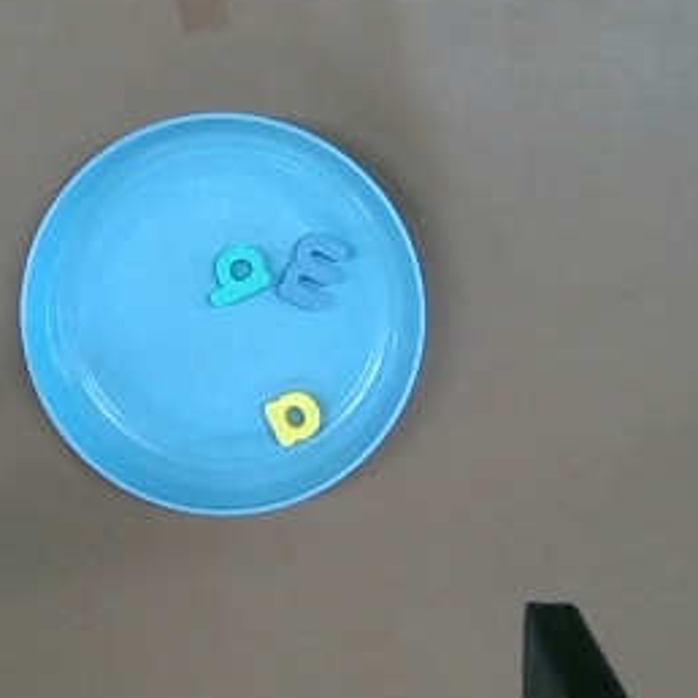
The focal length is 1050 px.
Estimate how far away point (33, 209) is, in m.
0.54
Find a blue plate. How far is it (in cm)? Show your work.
Position in the image: (158, 380)
Edges: (22, 313), (423, 313)
Size in pixels = 423 - 22 = 401 px
Physical size ≈ 19.7 cm
Distance from the camera = focal length × physical size / size in pixels = 1050 × 19.7 / 401 = 51.6 cm
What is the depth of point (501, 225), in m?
0.53
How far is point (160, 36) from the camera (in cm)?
52.7
